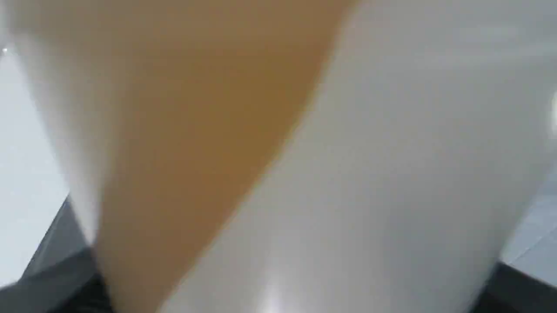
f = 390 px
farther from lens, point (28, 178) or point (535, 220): point (535, 220)
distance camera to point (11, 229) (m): 0.46
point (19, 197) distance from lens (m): 0.42
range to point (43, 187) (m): 0.45
